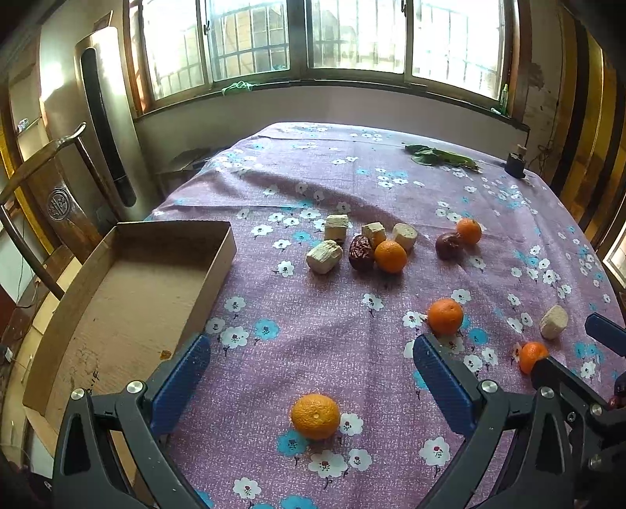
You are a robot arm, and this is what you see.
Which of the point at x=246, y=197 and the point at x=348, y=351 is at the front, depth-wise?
That's the point at x=348, y=351.
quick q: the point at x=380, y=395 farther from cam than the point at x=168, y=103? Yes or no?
no
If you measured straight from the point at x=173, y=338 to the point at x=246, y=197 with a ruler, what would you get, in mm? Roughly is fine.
About 247 mm apart.
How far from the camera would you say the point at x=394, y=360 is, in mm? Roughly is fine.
I'd estimate 181 mm.
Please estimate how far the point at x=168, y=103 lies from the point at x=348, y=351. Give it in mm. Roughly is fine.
Straight line: 2050 mm.
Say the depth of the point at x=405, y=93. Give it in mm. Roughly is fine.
Somewhere near 934 mm.
